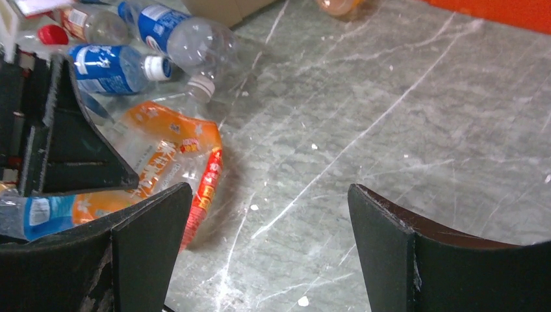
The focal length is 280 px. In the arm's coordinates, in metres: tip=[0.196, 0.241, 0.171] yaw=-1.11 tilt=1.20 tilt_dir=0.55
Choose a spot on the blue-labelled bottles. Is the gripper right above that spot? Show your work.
Blue-labelled bottles: pixel (169, 29)
Going straight down, the gripper lands at: (308, 219)
Error right in the image ≈ -0.145 m
Error up in the image ≈ 0.206 m
Image right, in the arm's axes = (cos(yaw), sin(yaw)) = (cos(-1.11), sin(-1.11)) = (0.445, -0.896)
Image up, in the arm's axes = (-sin(yaw), cos(yaw)) = (0.896, 0.445)
Move = error right × image right + error up × image up = -0.145 × (0.445, -0.896) + 0.206 × (0.896, 0.445) = (0.120, 0.222) m
New position = tip + move = (0.196, 0.241) + (0.120, 0.222) = (0.316, 0.463) m
Length of the move = √(0.120² + 0.222²) = 0.252 m
Lined up (within 0.02 m)? 0.252 ≥ 0.02, so no
